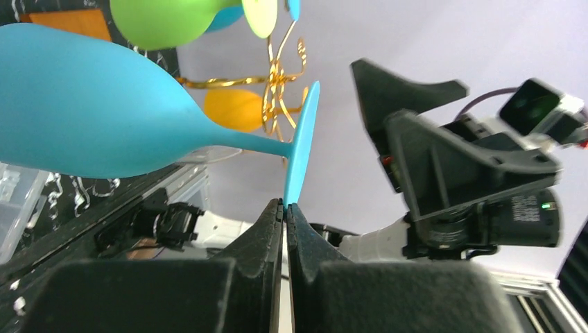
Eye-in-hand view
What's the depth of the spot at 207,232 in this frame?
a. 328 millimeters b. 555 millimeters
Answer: b
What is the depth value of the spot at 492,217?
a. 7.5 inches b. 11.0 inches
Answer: b
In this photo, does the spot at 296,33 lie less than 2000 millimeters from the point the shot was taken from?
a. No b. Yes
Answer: b
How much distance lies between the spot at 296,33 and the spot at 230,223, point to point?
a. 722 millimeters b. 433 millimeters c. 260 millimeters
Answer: b
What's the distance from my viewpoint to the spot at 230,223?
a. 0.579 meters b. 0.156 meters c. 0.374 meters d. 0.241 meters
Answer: a
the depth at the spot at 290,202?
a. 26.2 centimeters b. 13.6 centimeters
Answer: b
